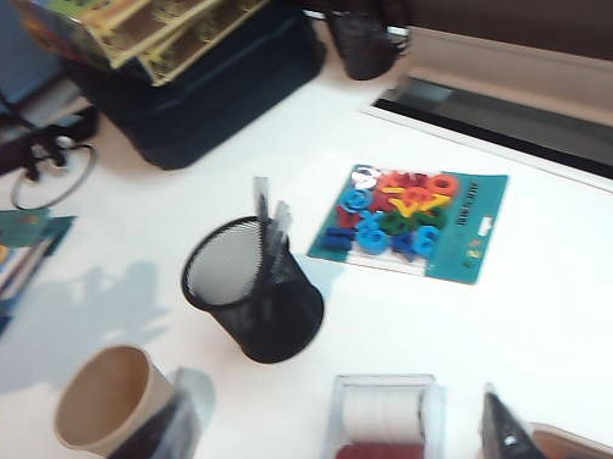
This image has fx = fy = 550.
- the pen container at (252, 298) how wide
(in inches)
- 3.0 in
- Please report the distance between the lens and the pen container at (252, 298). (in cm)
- 41.4 cm
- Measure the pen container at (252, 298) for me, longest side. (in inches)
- 5.0 in
